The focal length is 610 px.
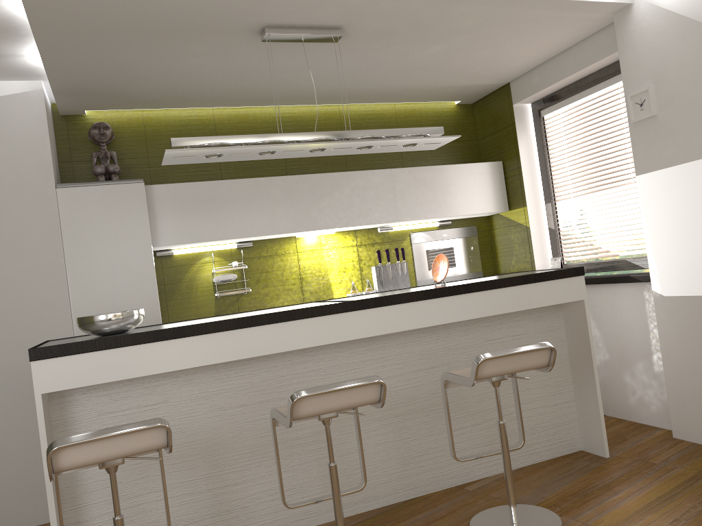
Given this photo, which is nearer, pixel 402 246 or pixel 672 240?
pixel 672 240

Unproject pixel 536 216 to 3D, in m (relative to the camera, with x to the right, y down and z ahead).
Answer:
(1.54, -0.38, 5.03)

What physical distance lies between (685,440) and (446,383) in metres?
1.77

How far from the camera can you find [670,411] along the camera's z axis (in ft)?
12.4

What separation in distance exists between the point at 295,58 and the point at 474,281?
5.87ft

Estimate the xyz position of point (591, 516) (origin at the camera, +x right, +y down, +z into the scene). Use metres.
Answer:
(1.12, 1.18, 2.83)

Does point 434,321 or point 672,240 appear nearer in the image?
point 434,321

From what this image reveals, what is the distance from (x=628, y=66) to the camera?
3758 mm

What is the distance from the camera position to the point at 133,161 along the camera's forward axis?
14.7ft

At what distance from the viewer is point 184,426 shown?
2.95 m

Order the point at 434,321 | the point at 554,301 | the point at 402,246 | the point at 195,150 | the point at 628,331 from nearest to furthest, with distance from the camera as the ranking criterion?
the point at 195,150, the point at 434,321, the point at 554,301, the point at 628,331, the point at 402,246

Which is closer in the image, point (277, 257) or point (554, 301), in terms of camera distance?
point (554, 301)

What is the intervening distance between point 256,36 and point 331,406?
85.0 inches

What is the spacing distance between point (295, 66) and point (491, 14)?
49.9 inches

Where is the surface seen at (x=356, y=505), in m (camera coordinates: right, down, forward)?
(0.03, 1.29, 3.23)

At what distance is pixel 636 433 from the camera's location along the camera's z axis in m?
3.95

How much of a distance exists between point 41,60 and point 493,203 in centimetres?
348

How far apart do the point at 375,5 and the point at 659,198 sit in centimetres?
203

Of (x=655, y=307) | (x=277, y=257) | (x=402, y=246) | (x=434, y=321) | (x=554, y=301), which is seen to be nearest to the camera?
(x=434, y=321)

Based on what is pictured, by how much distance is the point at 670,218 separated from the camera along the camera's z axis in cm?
360

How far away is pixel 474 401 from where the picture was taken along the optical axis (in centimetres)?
352

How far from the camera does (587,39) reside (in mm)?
4186

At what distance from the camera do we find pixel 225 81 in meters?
4.08
